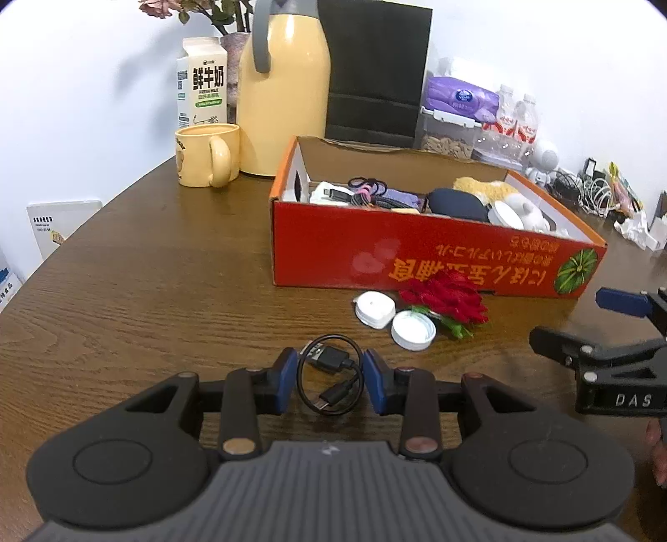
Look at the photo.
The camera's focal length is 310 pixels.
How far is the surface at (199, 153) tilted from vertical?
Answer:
0 deg
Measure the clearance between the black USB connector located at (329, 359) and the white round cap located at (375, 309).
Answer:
4.5 centimetres
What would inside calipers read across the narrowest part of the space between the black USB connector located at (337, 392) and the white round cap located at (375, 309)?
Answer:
5.6 centimetres
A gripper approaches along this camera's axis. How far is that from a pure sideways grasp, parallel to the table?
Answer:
36 deg
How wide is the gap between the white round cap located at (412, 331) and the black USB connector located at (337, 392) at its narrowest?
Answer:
5.0 centimetres
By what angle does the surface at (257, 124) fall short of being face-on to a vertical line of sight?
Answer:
87 deg
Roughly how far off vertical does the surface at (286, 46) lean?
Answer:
16 deg
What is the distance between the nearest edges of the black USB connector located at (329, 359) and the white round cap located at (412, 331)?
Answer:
4.3 centimetres
